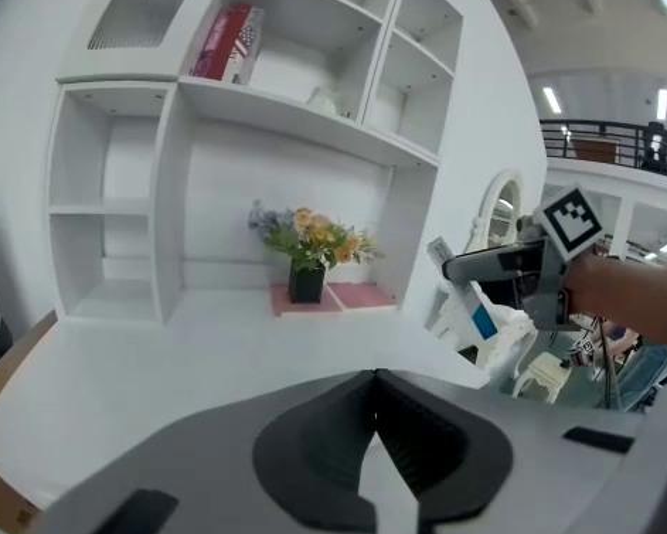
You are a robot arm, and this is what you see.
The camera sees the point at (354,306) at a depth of 68.0 cm.
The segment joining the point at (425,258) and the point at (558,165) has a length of 406.6 cm.
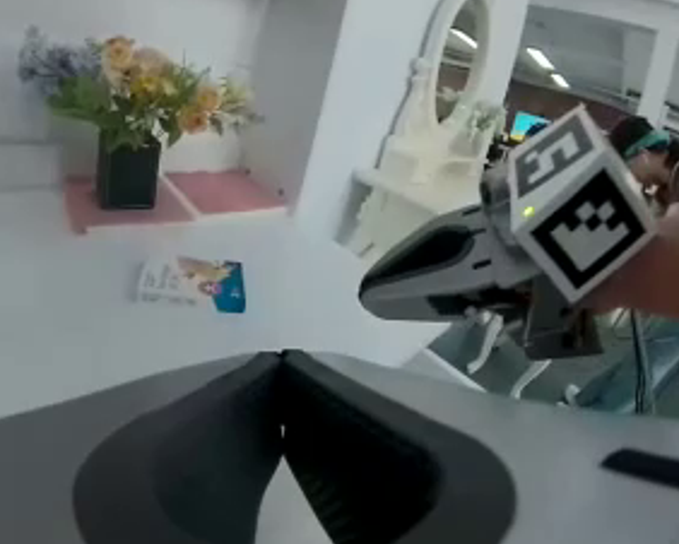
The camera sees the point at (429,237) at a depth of 29.5 cm.
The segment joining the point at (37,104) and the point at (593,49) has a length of 602.7 cm.
